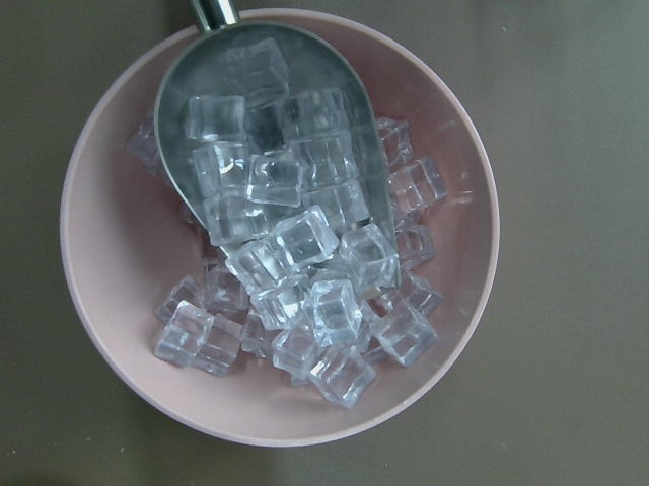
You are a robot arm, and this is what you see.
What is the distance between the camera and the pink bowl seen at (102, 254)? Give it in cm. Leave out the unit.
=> 23.3
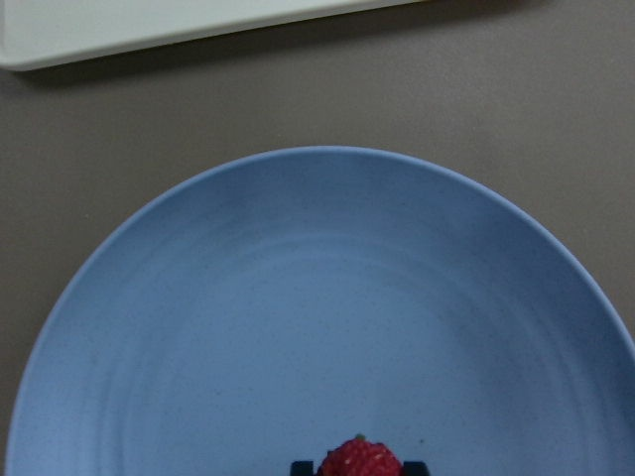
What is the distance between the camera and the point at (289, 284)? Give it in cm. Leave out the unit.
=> 18.8
